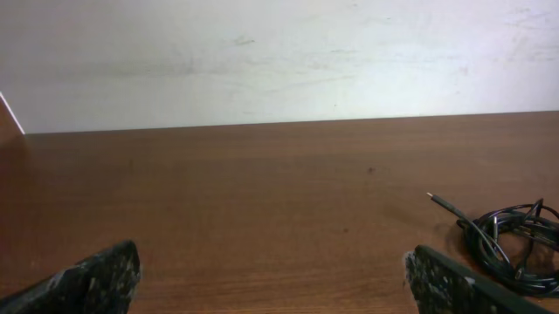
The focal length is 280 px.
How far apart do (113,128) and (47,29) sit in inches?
8.38

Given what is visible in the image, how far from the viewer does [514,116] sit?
614 millimetres

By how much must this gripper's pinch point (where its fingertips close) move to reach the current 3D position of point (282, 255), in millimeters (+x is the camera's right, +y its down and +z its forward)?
(4, 73, 211)

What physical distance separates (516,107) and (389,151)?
37.3 centimetres

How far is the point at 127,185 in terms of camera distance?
43.7cm

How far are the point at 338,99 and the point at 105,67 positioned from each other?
18.91 inches

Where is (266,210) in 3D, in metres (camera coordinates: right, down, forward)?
(-0.018, 0.070, 0.372)

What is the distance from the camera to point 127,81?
22.68 inches

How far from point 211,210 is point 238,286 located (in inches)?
4.95

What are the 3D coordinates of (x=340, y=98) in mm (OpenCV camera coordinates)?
(129, -126, 610)

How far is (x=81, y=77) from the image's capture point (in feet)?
1.865

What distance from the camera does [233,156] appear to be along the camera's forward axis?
0.502 metres

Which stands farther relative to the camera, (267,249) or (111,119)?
(111,119)

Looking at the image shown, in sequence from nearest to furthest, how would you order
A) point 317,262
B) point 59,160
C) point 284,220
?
point 317,262 → point 284,220 → point 59,160

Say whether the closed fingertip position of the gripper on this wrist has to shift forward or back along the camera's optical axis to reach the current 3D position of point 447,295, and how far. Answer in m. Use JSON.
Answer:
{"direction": "back", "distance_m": 0.018}

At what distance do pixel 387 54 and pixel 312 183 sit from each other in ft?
1.081

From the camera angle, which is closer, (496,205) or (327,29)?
(496,205)

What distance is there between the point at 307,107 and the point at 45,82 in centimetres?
53.9

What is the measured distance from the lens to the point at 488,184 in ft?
1.330

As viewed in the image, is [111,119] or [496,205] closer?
[496,205]

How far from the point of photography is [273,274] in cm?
28.7

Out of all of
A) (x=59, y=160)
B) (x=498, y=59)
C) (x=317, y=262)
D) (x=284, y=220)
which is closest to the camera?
(x=317, y=262)

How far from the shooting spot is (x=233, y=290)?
27.2 cm

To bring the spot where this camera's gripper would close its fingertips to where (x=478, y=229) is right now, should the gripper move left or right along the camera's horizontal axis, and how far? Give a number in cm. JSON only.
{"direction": "right", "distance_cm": 20.3}

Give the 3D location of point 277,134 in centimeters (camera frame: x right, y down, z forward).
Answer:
(-0.6, -4.6, 57.6)

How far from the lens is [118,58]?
553 millimetres

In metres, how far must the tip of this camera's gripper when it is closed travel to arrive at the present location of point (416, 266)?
0.046
